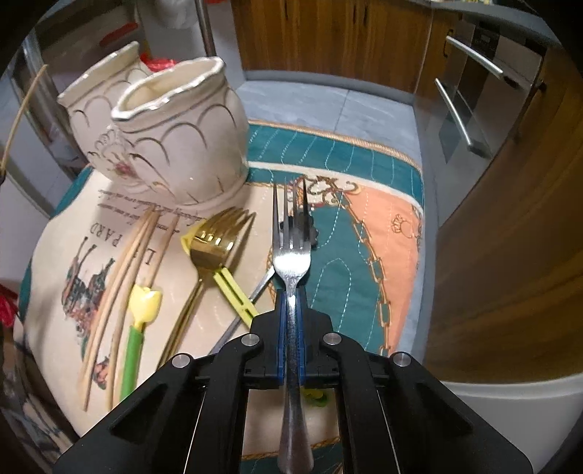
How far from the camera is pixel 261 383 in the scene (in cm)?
6.4

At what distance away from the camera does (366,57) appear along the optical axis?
0.954 meters

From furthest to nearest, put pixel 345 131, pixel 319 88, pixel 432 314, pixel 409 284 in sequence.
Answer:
pixel 319 88, pixel 345 131, pixel 432 314, pixel 409 284

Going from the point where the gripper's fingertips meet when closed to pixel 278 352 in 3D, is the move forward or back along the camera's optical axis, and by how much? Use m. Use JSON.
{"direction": "back", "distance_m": 0.055}

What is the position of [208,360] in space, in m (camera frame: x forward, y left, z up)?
(0.072, 0.032, -0.045)

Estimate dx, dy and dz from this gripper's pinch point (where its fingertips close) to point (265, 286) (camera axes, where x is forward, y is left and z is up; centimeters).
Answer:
(0.8, 1.8, 0.8)

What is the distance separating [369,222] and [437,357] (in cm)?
45.7

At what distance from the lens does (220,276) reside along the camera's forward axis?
5.07 inches

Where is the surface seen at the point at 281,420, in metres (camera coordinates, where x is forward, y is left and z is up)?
(0.096, 0.006, -0.101)

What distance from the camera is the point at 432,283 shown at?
546 millimetres

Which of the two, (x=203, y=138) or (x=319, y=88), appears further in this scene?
(x=319, y=88)

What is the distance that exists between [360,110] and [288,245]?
4.198 ft

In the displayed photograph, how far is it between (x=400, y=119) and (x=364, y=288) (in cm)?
132.1

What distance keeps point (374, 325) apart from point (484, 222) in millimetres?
422

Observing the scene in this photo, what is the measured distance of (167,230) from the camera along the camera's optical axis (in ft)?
0.525

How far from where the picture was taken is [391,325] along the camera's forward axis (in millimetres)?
121

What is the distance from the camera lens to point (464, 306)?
1.139ft

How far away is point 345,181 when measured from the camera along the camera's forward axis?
0.550 feet

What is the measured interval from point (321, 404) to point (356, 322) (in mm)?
53

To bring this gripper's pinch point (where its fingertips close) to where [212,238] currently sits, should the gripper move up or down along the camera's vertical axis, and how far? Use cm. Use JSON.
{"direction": "up", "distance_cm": 3.8}

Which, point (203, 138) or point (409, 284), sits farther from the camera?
point (409, 284)

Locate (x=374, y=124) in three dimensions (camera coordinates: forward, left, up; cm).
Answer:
(102.3, -43.6, 62.2)

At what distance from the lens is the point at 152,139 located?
9.7 centimetres

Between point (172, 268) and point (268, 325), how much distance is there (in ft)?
0.317

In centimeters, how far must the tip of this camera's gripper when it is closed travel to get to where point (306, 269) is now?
2.1

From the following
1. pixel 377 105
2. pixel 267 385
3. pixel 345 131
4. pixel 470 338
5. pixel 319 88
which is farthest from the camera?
pixel 319 88
